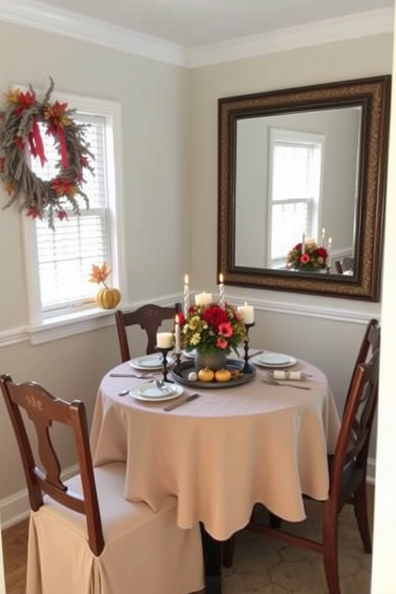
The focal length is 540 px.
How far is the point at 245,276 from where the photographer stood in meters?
3.66

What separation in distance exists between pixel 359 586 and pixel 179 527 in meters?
0.90

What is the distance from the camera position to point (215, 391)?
2.34 metres

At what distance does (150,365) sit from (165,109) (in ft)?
5.93

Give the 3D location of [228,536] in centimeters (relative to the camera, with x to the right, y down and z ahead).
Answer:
(11, 90, 202)

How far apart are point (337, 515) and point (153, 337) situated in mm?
1466

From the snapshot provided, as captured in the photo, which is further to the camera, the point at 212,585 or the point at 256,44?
the point at 256,44

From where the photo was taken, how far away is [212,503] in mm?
2029

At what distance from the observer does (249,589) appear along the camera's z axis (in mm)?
2326

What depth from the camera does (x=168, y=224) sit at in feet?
12.1

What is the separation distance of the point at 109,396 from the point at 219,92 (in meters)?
2.25

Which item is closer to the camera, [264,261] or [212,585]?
[212,585]

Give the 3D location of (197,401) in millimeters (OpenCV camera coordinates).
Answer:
(-4, 431, 2209)

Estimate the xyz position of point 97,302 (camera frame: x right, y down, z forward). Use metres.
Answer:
(-0.61, 0.03, 3.23)

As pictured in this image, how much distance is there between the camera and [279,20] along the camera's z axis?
9.89 ft

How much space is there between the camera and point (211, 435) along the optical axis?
2.02 meters

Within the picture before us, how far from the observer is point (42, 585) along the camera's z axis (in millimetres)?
2070

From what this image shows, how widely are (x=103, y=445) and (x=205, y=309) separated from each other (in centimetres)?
73

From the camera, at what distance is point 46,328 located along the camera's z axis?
289cm

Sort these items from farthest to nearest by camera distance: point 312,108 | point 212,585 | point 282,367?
point 312,108, point 282,367, point 212,585

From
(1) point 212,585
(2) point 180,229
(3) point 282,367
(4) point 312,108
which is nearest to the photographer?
(1) point 212,585

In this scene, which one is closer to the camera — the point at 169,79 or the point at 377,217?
the point at 377,217

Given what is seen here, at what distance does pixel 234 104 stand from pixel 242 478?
2.42 meters
